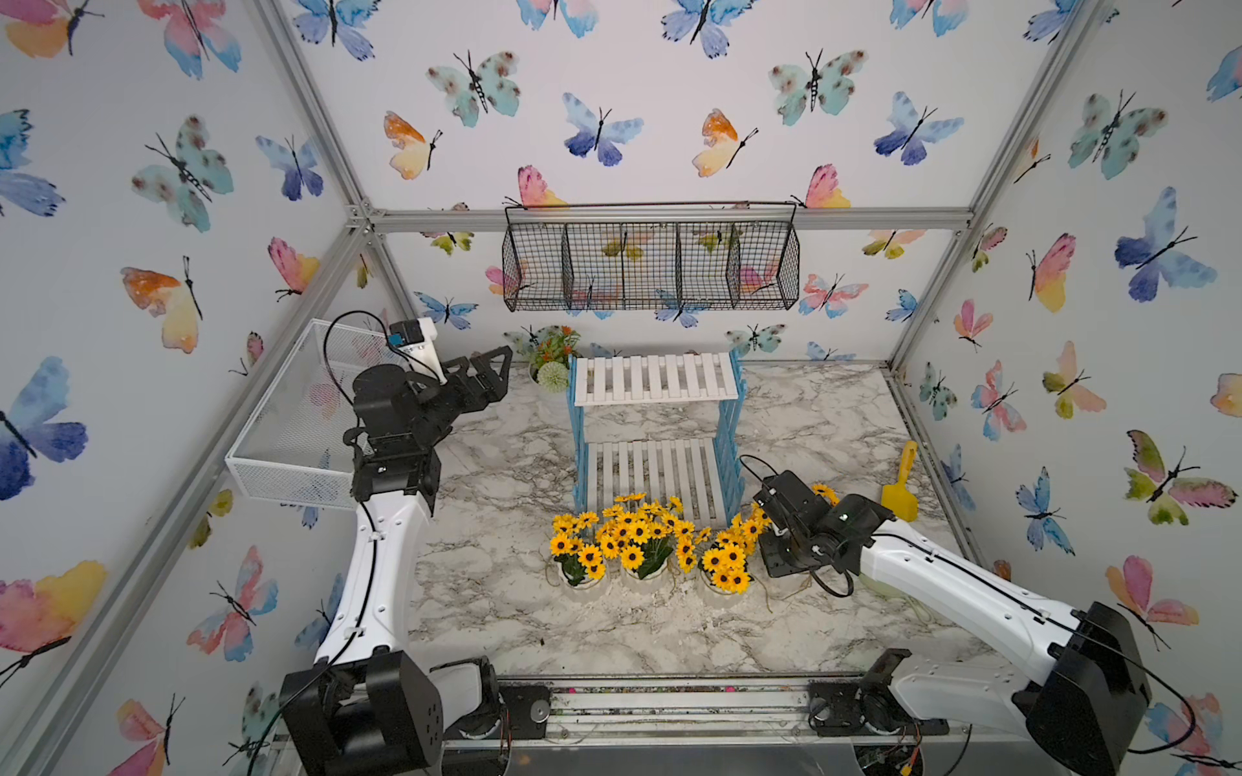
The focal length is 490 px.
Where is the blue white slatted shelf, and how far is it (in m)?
(667, 428), 1.114 m
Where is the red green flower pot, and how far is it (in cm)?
(548, 370), 99.3 cm
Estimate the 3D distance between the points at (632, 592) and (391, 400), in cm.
54.5
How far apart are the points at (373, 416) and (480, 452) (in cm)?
54.6
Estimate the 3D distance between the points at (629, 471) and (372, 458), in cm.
53.7
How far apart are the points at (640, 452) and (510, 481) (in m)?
0.280
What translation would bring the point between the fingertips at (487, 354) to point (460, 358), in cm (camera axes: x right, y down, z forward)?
-4.5, 0.4, 1.3
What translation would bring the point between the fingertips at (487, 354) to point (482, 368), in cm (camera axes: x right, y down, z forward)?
2.2, 2.9, -9.1
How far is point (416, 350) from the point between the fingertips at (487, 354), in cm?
11.8
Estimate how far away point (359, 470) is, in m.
0.566
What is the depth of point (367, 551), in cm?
47.3
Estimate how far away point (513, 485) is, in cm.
101.5
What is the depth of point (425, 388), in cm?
64.8
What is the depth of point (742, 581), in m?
0.746
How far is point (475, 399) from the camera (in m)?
0.656
